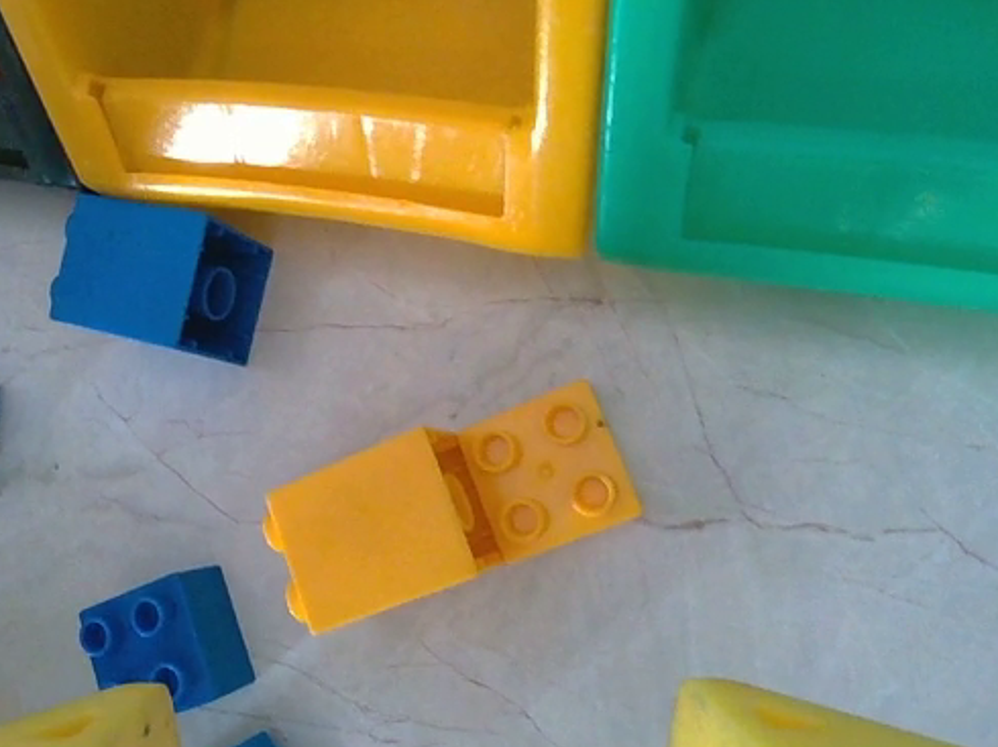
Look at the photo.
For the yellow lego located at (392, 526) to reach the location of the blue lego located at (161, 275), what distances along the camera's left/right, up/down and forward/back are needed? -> 5.3cm to the left, then 5.4cm up, then 2.3cm forward
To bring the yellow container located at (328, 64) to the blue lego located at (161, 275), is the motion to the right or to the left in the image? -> left
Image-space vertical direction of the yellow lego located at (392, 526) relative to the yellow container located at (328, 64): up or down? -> down
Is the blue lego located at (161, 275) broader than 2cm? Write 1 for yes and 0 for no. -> 1
